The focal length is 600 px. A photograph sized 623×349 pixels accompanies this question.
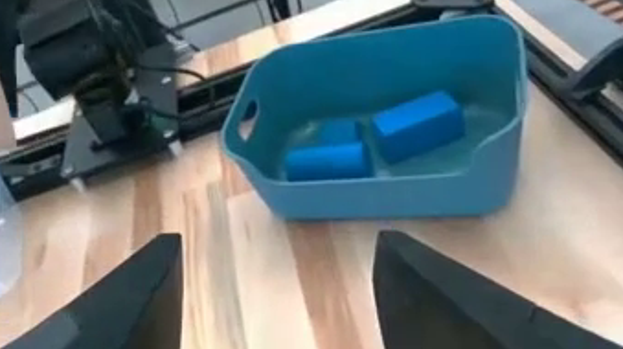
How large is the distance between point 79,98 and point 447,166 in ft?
1.114

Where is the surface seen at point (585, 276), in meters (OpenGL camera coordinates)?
(0.158, -0.059, -0.378)

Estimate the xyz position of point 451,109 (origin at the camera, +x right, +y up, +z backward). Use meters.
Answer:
(0.104, 0.050, -0.474)

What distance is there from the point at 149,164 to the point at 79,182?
0.238 ft

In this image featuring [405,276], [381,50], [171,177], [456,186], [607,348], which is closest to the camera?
[607,348]

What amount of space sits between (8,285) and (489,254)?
39.2 centimetres

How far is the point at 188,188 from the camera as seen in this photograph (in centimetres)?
54.1

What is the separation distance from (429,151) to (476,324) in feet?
1.375

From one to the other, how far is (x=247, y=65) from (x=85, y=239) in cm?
26.0

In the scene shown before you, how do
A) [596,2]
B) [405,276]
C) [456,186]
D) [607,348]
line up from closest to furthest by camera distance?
[607,348], [405,276], [456,186], [596,2]

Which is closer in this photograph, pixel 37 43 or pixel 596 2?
pixel 37 43

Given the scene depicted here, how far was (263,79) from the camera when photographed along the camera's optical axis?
19.88 inches

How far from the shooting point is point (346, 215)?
1.472 feet

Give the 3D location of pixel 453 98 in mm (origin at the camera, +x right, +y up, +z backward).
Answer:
(107, 60, -484)

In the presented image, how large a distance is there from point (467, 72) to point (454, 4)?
142 millimetres

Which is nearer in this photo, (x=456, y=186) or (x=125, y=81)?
(x=456, y=186)

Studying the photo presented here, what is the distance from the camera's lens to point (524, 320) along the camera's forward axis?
0.076 m

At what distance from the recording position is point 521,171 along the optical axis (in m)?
0.457

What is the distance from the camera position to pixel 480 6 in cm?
59.2

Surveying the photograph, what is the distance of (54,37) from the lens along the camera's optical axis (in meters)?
0.507

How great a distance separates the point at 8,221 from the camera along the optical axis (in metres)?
0.532

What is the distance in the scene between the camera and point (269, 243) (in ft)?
1.514

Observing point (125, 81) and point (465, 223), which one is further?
point (125, 81)
